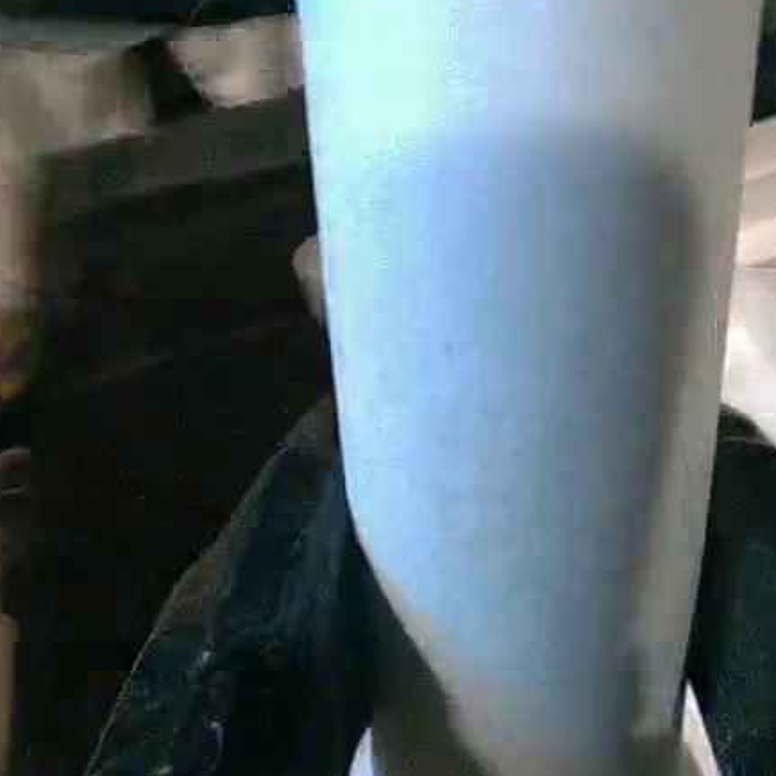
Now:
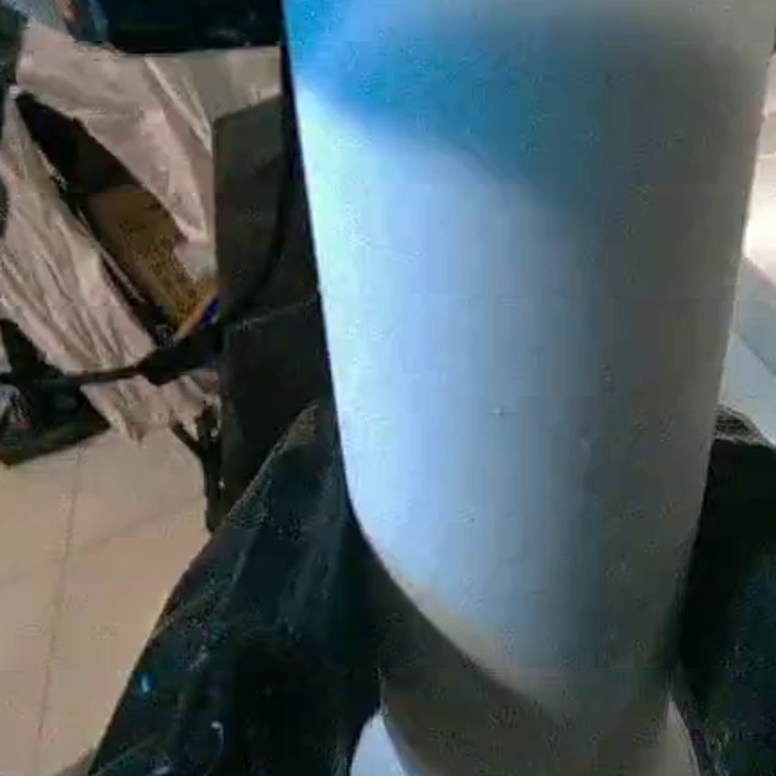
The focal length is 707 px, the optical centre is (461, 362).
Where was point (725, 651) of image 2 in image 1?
on the gripper
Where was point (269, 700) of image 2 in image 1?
on the gripper
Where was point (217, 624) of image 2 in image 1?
on the gripper
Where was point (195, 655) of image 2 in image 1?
on the gripper
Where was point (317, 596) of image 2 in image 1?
on the gripper
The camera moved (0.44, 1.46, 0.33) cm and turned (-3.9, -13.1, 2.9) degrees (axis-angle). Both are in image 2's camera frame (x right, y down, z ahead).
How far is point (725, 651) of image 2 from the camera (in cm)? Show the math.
Same point in image 1: it moves with the camera, so can't triangulate
Depth by eye: about 7.6 cm
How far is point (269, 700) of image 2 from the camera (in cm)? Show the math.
Same point in image 1: it moves with the camera, so can't triangulate
Depth by eye: about 6.0 cm
